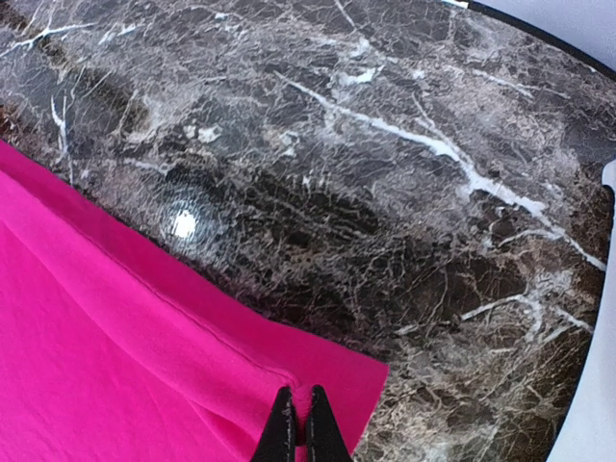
Input: From this vantage point, how far off is point (x=515, y=252)? I need it in centimetres.
Output: Approximately 16.8 centimeters.
Input: need distance point (x=548, y=261) to point (x=359, y=373)
I need it in centimetres.
Output: Approximately 13.4 centimeters.
Input: In this picture, how far from the camera is point (x=126, y=375)? I need it in centimetres.
Output: Approximately 18.6 centimeters.
Input: Tell me the distance from the camera to point (x=230, y=231). I need it in centimetres.
Output: Approximately 19.3 centimeters.
Input: From where this photo was taken, how far away is point (x=359, y=373)? I need it in centimetres.
Output: Approximately 16.4 centimeters.
